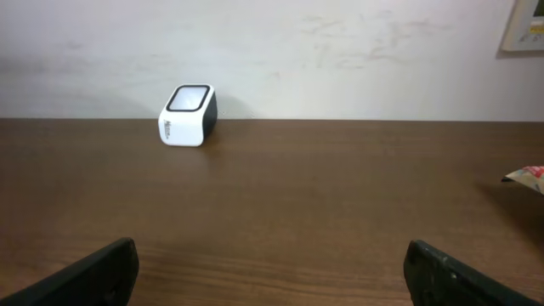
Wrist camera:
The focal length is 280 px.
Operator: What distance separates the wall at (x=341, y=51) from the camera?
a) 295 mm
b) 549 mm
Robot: b
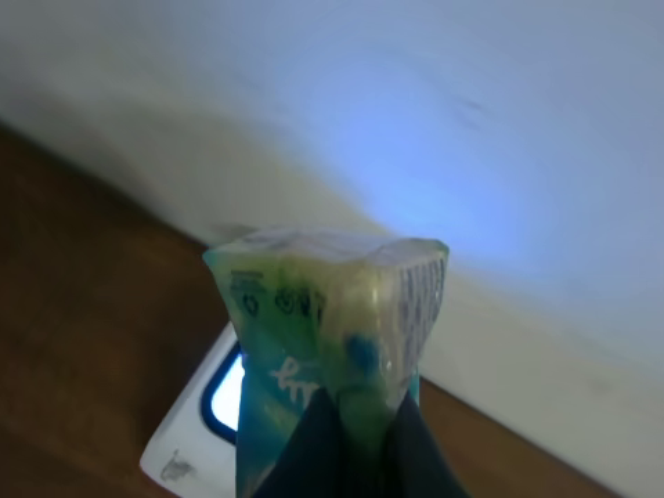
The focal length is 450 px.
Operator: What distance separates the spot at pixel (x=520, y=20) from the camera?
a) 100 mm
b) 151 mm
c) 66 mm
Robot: b
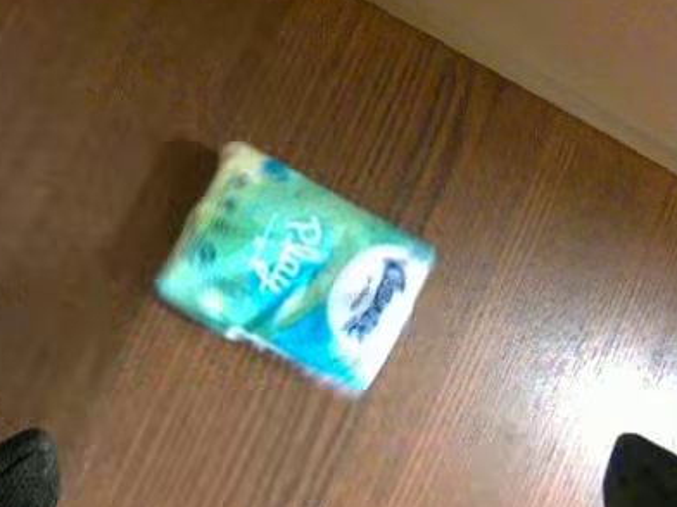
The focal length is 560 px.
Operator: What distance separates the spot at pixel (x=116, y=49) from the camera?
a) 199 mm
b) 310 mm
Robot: a
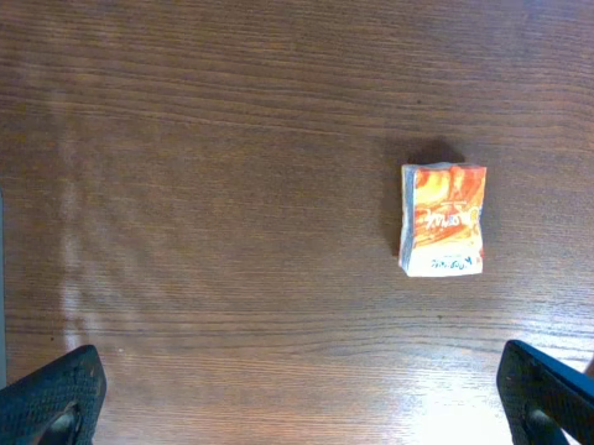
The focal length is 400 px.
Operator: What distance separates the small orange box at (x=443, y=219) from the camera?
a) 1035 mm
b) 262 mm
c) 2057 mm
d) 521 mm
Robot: b
